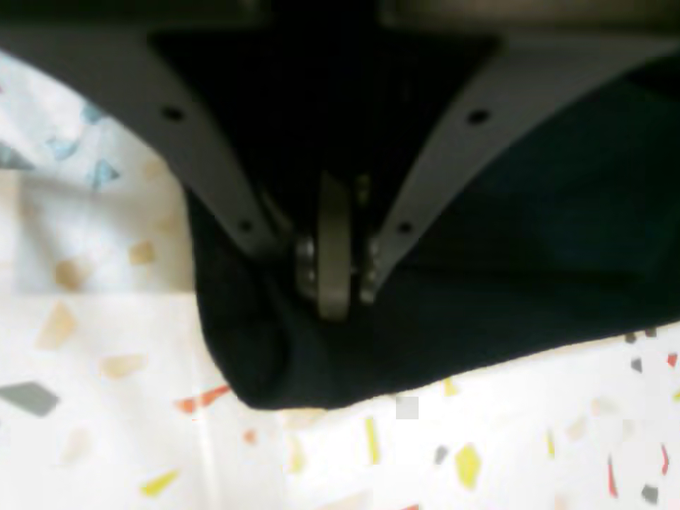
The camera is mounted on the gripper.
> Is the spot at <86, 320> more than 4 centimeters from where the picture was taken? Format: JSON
{"answer": true}
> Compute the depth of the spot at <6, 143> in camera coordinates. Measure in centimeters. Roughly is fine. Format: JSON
{"answer_cm": 9}
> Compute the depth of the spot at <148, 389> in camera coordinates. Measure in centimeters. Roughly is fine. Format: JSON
{"answer_cm": 9}
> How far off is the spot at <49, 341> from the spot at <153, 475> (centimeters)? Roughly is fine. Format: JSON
{"answer_cm": 4}
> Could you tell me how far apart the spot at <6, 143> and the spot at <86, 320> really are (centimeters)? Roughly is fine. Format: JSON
{"answer_cm": 5}
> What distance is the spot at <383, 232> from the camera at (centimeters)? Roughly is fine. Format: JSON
{"answer_cm": 9}
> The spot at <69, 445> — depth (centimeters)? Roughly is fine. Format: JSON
{"answer_cm": 8}
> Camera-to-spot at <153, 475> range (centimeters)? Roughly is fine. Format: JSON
{"answer_cm": 8}
